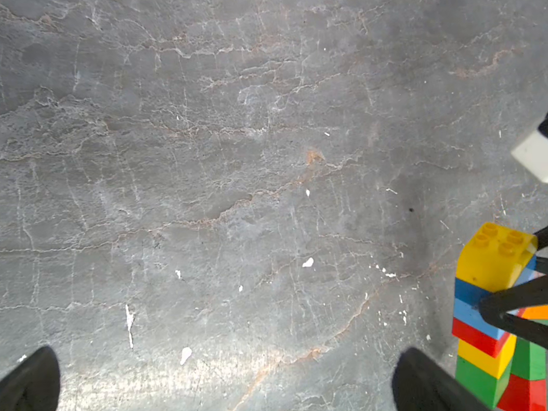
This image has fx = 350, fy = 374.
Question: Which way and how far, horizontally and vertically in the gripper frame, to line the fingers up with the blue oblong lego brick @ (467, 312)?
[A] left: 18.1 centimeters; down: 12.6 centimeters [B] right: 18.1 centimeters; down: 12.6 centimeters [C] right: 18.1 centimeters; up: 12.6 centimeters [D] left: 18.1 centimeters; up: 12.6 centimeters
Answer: [B]

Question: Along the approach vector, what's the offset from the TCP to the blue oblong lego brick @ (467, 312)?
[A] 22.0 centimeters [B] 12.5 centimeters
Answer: [B]

